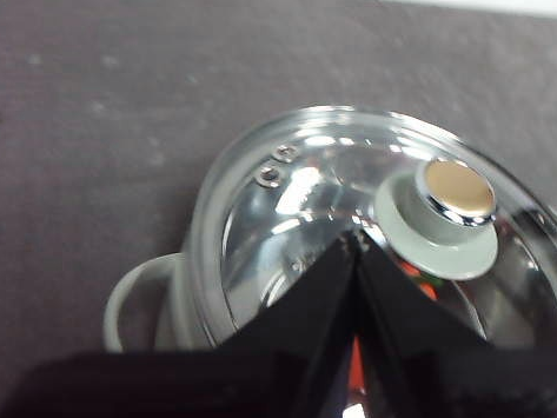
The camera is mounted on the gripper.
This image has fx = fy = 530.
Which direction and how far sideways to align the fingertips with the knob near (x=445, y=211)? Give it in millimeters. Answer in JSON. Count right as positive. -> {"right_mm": 43}
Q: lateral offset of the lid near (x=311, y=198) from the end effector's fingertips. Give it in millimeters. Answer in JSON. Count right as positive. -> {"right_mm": -28}
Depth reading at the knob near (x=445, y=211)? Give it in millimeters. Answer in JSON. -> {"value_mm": 252}
